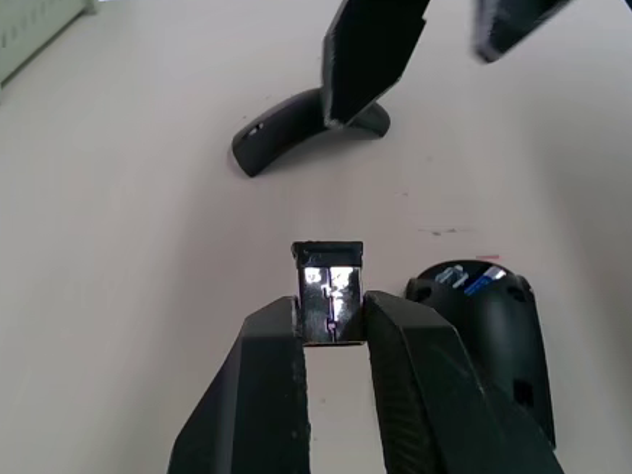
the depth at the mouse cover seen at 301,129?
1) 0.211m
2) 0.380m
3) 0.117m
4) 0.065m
2
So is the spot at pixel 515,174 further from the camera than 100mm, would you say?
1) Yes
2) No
1
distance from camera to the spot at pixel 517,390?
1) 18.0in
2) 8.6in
2
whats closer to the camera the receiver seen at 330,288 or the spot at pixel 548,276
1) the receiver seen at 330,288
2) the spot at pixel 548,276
1
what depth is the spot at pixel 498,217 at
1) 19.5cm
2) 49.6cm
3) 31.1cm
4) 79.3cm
3
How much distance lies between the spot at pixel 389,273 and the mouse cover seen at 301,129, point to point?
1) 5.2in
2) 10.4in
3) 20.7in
1
